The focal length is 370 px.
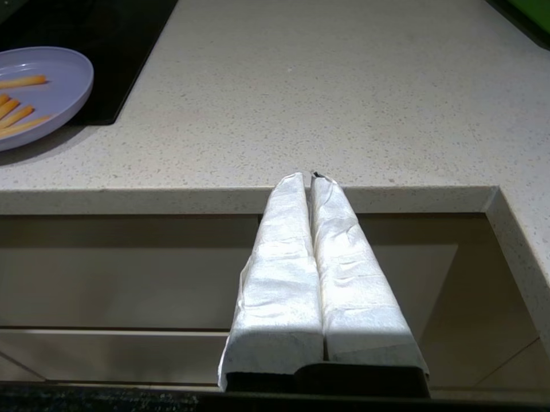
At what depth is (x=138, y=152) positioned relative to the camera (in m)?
0.304

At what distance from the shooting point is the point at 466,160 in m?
0.282

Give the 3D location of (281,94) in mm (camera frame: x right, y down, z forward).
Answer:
(6, -105, 346)

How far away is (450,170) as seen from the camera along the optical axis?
0.276m

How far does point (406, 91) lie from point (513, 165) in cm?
11.4

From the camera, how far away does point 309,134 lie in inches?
12.15

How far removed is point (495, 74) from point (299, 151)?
217 mm

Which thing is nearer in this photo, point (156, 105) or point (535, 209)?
point (535, 209)

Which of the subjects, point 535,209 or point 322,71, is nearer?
point 535,209

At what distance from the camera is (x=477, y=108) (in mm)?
321

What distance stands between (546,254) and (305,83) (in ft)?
0.791

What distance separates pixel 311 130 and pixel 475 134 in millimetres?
133

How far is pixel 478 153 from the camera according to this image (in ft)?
0.939

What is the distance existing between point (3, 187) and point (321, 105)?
0.901 ft

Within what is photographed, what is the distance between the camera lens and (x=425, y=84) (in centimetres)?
34.8

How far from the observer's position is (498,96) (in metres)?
0.331

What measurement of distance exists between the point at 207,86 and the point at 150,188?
0.135 meters

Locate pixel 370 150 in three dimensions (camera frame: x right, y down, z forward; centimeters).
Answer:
(7.6, -4.4, 29.3)

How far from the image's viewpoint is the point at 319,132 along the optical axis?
1.014 feet

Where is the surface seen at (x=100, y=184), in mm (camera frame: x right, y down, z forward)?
(-136, -17, 285)
